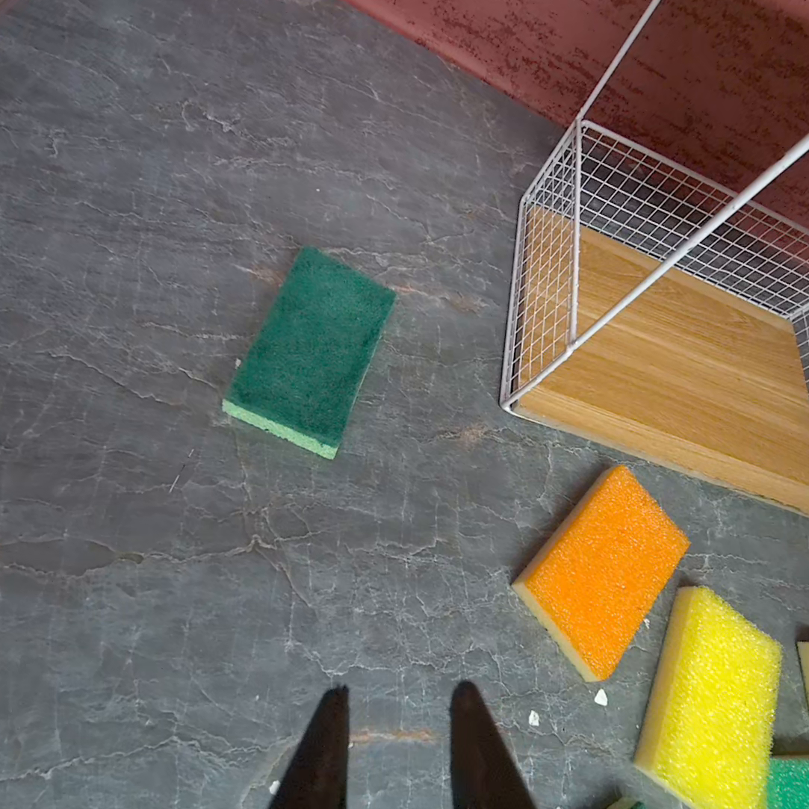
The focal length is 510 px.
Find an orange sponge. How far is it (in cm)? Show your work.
Location: (592, 582)
Endpoints: (555, 532), (649, 608)
Size in pixels = sqrt((649 - 555)^2 + (608 - 532)^2) = 121 px
Real size: about 7.4 cm
Distance from the camera = focal length * real size / size in pixels = 510 * 7.4 / 121 = 31.2 cm
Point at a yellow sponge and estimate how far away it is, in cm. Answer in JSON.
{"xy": [707, 734], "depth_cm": 29.5}
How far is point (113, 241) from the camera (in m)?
0.310
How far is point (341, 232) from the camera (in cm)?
36.9
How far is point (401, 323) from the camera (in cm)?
35.7
